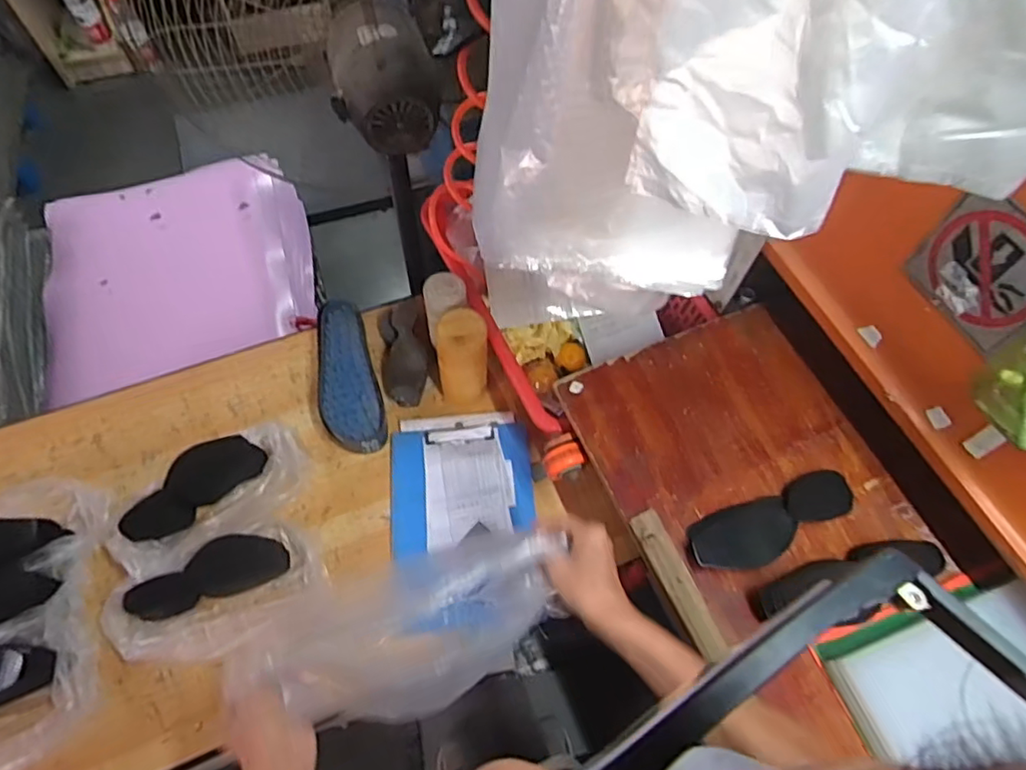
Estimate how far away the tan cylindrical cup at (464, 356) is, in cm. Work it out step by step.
Edge pixels: (459, 307), (464, 406)
Physical size ≈ 16.3 cm
Size in pixels = √((464 − 459)² + (406 − 307)²) = 99 px
Focal length ≈ 590 px
Distance = focal length × physical size / size in pixels = 590 × 16.3 / 99 = 97.1 cm
